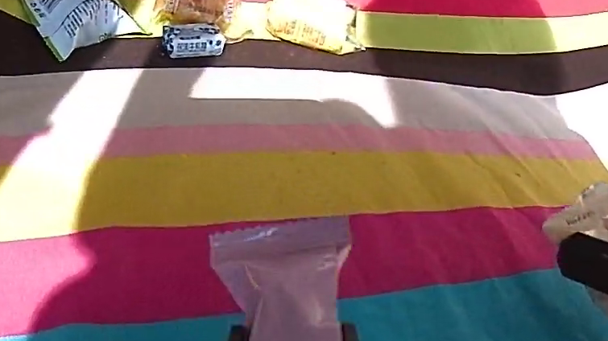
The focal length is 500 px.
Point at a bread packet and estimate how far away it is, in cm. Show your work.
Position in the image: (304, 14)
Opposite edges: (267, 5), (354, 29)
Size in pixels = √((354 - 267)² + (29 - 5)²) = 90 px
Physical size ≈ 6.1 cm
Distance from the camera = focal length · physical size / size in pixels = 500 · 6.1 / 90 = 33.9 cm
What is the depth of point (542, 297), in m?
0.205
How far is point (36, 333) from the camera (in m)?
0.144
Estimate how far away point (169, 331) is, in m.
0.157
